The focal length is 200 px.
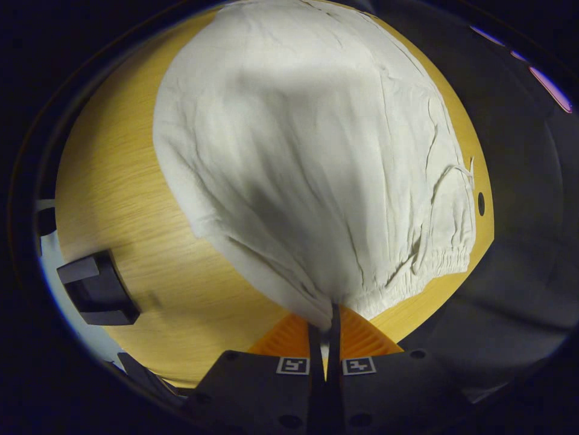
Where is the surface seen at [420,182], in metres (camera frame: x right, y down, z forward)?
(0.132, -0.042, 0.162)

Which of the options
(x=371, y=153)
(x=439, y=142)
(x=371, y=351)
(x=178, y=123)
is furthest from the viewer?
(x=439, y=142)

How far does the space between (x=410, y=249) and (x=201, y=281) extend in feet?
0.564

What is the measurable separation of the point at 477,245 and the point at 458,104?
1.333 ft

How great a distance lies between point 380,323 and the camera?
0.521ft

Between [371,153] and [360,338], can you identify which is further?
[371,153]

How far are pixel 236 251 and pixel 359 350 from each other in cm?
9.0

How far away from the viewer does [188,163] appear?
0.105 metres

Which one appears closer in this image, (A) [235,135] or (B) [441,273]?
(A) [235,135]

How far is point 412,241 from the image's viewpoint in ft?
0.491

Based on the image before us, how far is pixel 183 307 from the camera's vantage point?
4.12 inches

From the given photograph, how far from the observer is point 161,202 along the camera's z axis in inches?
4.17

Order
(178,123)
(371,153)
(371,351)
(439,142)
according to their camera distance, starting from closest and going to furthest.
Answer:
(371,351)
(178,123)
(371,153)
(439,142)

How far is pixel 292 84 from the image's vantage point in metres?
0.127

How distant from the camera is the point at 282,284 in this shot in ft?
0.374

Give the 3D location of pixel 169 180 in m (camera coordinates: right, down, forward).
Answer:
(-0.076, -0.025, 0.102)

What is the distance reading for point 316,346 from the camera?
0.075m

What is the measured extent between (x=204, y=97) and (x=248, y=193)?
0.092m

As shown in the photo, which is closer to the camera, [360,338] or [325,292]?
[360,338]

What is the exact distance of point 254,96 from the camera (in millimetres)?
117

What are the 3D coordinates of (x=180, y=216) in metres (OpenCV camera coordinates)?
(-0.070, -0.001, 0.109)

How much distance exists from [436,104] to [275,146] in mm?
311
